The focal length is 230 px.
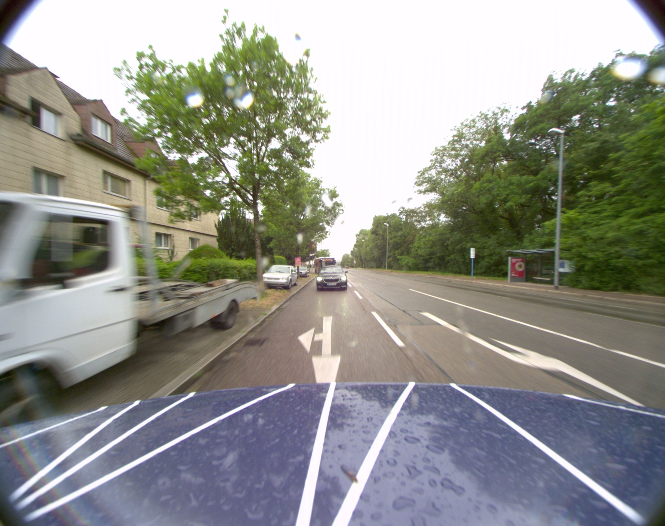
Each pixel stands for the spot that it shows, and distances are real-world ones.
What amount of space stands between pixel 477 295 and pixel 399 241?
42687 mm

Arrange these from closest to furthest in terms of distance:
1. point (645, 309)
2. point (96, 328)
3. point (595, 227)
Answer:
point (96, 328)
point (645, 309)
point (595, 227)

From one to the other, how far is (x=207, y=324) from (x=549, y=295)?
15170mm

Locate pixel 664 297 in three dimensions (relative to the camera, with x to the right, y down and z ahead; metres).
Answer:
(15.35, 1.48, 10.85)

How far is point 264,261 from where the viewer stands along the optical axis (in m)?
27.5

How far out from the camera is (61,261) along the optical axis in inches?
99.0

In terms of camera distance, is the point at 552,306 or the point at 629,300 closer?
the point at 552,306

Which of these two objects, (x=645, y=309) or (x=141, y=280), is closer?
(x=141, y=280)

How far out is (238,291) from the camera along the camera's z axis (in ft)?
20.2

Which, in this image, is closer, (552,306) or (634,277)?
(552,306)

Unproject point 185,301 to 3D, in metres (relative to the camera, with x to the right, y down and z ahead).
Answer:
(-2.69, 0.65, 4.24)

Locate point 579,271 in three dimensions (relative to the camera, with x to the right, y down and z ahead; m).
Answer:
(16.78, 0.37, 15.94)

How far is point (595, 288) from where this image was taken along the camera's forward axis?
14517 millimetres

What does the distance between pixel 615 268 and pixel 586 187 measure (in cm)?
900

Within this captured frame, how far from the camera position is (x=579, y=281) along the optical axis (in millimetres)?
15687

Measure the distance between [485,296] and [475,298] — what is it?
1.25 m

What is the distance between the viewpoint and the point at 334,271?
15.5 metres

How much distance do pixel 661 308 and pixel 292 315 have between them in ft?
43.6

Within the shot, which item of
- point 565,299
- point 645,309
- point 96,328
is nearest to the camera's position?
point 96,328

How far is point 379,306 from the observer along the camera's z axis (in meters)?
8.35

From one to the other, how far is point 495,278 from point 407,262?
20407 millimetres

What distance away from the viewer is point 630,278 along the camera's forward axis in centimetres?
1318

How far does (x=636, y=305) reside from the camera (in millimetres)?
9185
